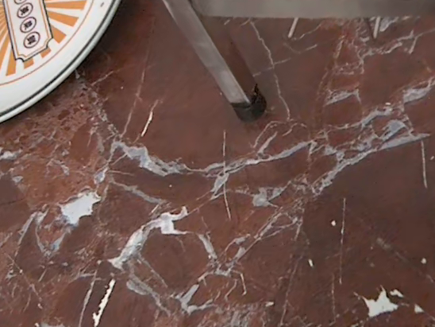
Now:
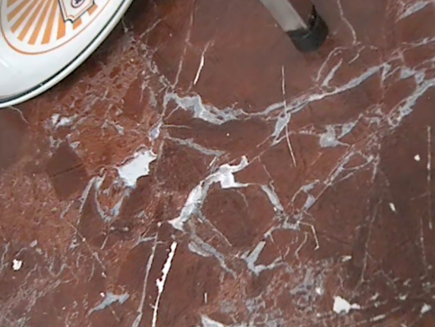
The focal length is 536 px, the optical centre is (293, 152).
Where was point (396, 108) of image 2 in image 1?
[319, 179]
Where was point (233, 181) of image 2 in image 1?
[173, 228]
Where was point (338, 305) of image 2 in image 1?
out of view
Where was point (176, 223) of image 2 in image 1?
[116, 263]
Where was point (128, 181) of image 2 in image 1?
[71, 219]
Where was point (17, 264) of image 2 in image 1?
out of view
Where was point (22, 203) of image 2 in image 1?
out of view
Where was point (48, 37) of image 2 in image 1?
out of view
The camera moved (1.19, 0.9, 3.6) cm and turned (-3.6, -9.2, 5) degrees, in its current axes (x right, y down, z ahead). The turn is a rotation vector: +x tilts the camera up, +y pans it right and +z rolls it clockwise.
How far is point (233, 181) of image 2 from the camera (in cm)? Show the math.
Match in image 1: (173, 228)
Lens distortion: small, but non-square pixels can throw off triangulation
Depth ~ 22.5 cm
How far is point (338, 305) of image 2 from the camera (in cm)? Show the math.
Match in image 1: out of view, so can't triangulate
Depth ~ 18.7 cm
